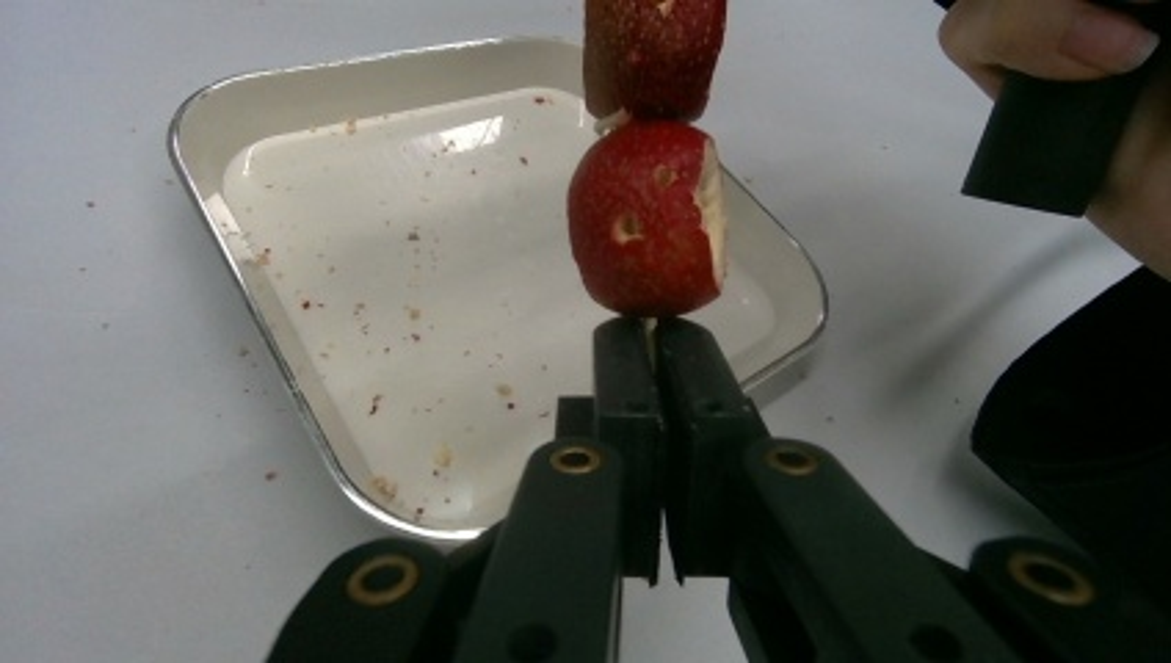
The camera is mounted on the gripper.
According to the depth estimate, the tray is 18.4 cm from the camera.
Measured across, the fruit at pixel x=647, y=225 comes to 2.4 cm.
